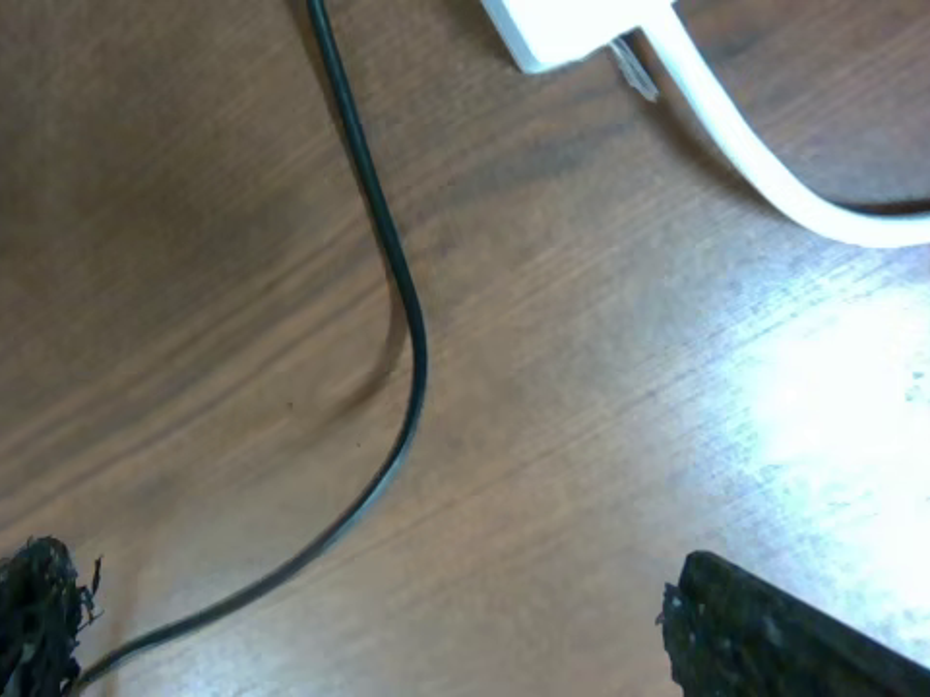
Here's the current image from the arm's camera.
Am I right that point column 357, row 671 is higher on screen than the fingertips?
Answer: no
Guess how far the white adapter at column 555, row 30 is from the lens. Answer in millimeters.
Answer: 148 millimetres
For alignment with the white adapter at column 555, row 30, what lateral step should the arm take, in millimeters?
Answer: right: 41 millimetres
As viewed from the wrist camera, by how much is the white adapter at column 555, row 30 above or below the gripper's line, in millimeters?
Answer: up: 78 millimetres
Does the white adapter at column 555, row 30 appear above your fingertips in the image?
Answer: yes
